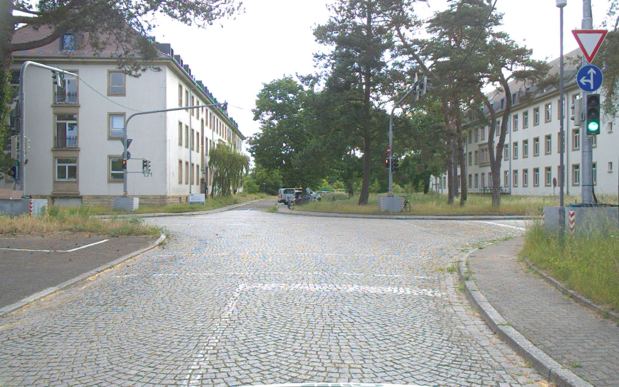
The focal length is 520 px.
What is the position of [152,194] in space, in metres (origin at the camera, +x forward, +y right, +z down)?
(44.18, -13.71, 0.32)

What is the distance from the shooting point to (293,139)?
5307cm

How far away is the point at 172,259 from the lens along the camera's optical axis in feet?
38.1

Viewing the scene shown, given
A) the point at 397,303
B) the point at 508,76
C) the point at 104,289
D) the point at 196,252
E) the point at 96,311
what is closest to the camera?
the point at 96,311

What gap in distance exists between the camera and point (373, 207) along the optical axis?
132 feet

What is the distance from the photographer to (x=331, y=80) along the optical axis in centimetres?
3804

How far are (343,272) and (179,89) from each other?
43721 millimetres

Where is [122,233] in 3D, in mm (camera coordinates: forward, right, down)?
(16265, -5984, 1299)

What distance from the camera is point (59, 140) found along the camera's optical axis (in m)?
45.5

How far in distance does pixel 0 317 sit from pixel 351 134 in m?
31.1

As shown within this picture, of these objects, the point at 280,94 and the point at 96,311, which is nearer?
the point at 96,311

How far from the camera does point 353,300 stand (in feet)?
24.0

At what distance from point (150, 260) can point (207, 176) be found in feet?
177

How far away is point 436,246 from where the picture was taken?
14.6 m

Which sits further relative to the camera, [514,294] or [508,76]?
[508,76]

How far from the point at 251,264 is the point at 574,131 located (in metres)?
52.9

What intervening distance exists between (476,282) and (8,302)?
23.2 feet

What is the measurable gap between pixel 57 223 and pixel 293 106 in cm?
3646

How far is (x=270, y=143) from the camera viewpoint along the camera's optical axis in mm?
53451

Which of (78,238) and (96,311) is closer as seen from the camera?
(96,311)

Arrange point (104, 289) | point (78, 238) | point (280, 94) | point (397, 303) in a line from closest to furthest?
point (397, 303) → point (104, 289) → point (78, 238) → point (280, 94)

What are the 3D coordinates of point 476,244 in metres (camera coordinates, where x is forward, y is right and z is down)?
(15.95, 4.98, 1.58)

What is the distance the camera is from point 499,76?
3013 centimetres
